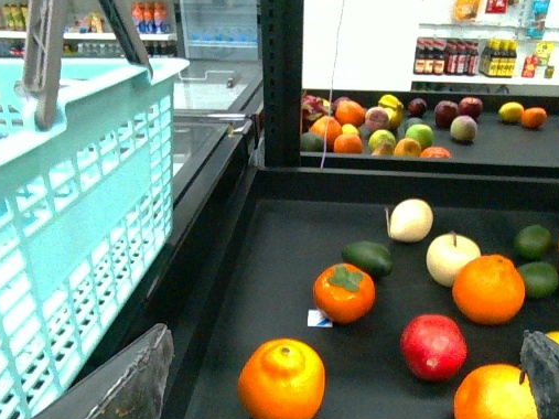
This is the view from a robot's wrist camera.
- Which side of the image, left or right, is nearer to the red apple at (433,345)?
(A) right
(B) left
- A
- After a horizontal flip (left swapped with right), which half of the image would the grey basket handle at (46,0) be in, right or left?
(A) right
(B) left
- A
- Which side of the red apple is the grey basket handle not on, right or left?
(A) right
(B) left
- A
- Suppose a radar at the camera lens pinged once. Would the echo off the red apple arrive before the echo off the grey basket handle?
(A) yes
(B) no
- B
